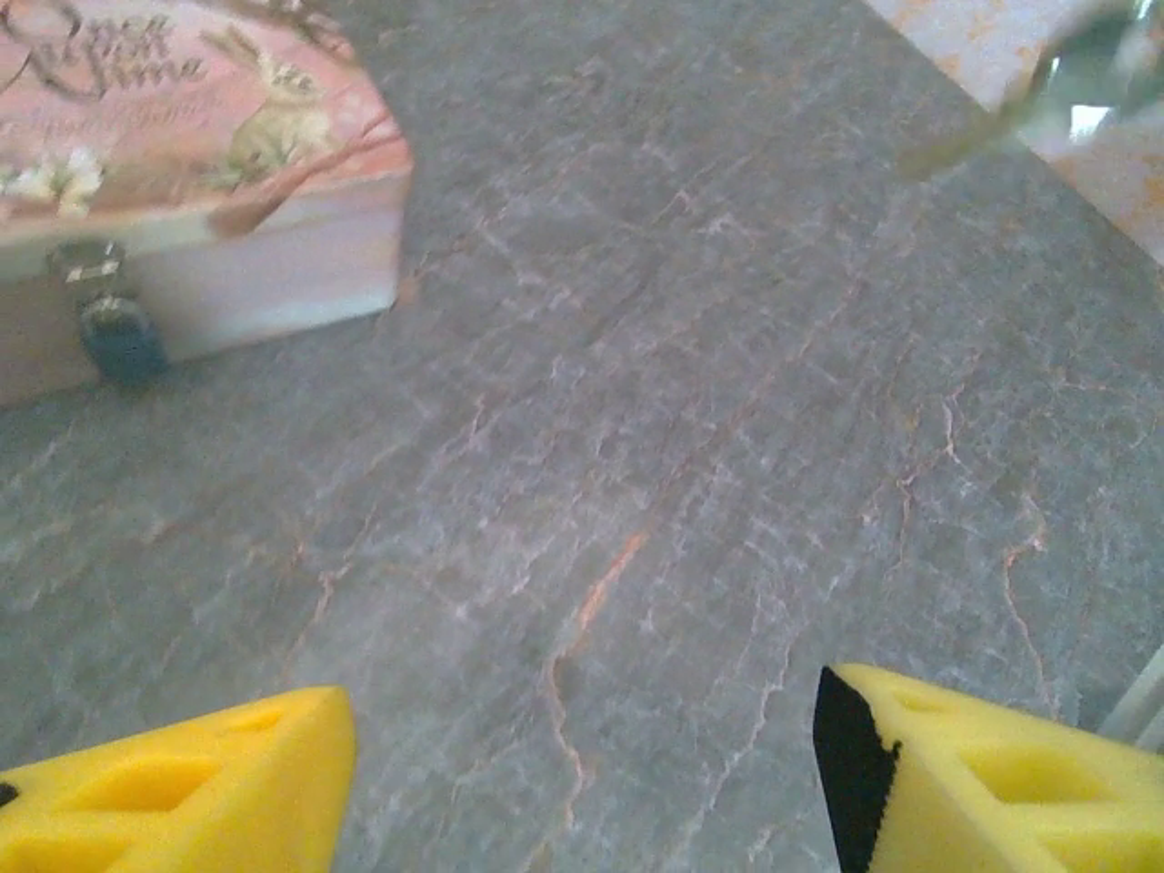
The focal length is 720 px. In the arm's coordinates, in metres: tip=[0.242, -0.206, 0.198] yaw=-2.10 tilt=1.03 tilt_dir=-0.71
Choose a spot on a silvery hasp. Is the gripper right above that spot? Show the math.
Silvery hasp: pixel (82, 264)
Going straight down, the gripper lands at: (429, 811)
Error right in the picture: about -0.139 m
Error up in the picture: about 0.154 m
Picture right, in the arm's axes = (cos(yaw), sin(yaw)) = (cos(-2.10), sin(-2.10)) = (-0.505, -0.863)
Picture up, in the arm's axes = (-sin(yaw), cos(yaw)) = (0.863, -0.505)
Move = error right * picture right + error up * picture up = -0.139 * (-0.505, -0.863) + 0.154 * (0.863, -0.505) = (0.203, 0.042) m
Goal = tip + move = (0.242, -0.206) + (0.203, 0.042) = (0.445, -0.164) m
Length of the move = sqrt(0.203^2 + 0.042^2) = 0.207 m
Lined up (within 0.02 m)? 0.207 >= 0.02, so no
